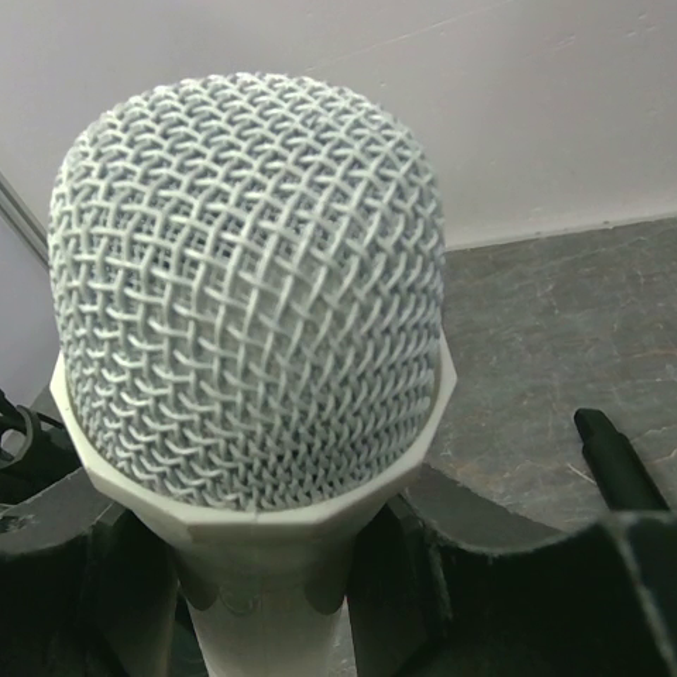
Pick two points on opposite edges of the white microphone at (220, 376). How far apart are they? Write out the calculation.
True span ~ 5.2 cm
Opposite edges: (52, 380), (453, 372)
Apparent span = sqrt((453 - 52)**2 + (380 - 372)**2) = 401 px
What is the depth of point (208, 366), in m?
0.064
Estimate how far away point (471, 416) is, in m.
0.521
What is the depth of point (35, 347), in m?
0.974
